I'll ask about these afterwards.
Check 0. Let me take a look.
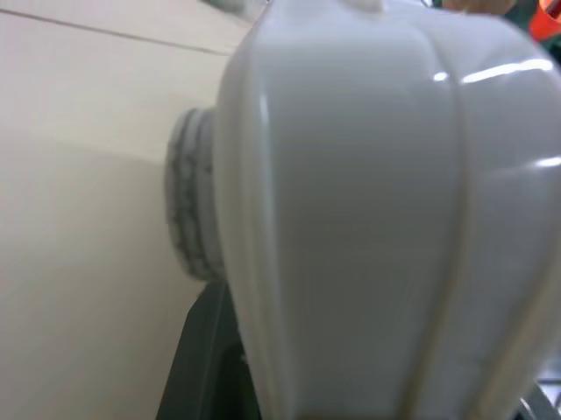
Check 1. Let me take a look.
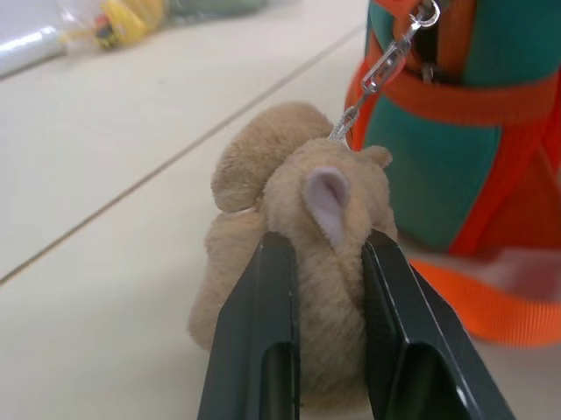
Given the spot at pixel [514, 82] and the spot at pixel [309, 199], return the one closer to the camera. The spot at pixel [309, 199]
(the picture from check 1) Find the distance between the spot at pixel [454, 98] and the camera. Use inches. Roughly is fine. 4in
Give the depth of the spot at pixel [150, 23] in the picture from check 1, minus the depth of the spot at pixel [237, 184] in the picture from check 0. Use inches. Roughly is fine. 15in
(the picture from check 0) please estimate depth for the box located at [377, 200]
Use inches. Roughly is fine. 2in
